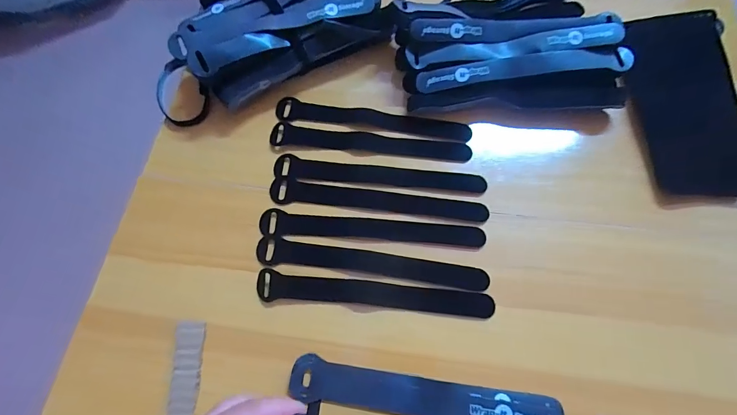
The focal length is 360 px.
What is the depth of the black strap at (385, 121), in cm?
36.4
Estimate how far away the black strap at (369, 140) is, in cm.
35.5
